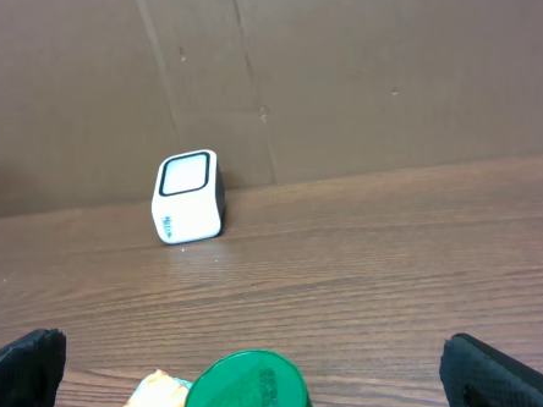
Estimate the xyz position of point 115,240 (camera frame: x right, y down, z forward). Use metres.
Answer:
(-0.238, 0.056, 0.594)

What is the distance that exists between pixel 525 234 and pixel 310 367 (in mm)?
260

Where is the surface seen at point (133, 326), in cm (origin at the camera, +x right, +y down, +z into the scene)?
(-14.1, 12.7, 39.9)

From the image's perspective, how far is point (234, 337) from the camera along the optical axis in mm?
357

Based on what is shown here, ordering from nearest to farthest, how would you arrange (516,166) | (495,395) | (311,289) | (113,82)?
(495,395), (311,289), (516,166), (113,82)

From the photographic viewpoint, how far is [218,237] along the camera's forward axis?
52.9 cm

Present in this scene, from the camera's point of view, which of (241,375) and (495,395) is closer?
(495,395)

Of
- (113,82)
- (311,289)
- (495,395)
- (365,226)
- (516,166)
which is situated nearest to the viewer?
(495,395)

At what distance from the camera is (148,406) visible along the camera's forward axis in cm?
25.0

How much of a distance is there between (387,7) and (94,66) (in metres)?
0.448

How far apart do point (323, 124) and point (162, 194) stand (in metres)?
0.257

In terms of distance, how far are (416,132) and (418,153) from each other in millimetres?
32

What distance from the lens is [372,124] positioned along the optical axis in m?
0.581

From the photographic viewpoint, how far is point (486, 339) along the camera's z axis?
302mm

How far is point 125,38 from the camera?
1.948 ft

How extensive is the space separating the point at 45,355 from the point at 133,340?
323mm

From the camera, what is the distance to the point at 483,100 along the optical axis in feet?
1.760

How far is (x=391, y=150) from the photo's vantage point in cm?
59.3

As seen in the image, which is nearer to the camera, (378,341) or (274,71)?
(378,341)

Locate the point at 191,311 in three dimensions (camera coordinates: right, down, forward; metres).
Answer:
(-0.083, 0.111, 0.404)

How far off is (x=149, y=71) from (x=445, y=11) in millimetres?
422

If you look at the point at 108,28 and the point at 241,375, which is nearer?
the point at 241,375

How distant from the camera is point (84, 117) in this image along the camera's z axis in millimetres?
676
